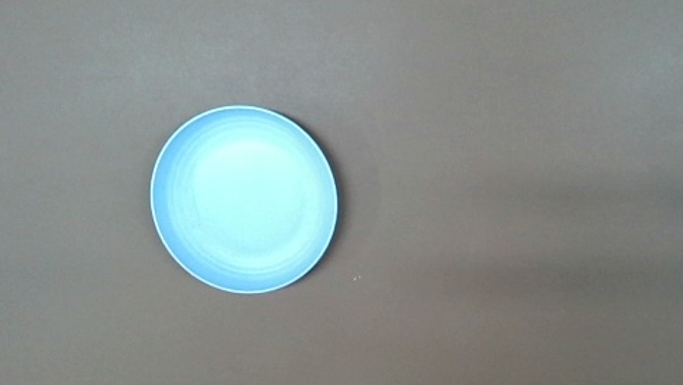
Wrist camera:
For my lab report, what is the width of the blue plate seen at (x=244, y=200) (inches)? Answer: 7.9 inches
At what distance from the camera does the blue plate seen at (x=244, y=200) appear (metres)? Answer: 0.602 metres
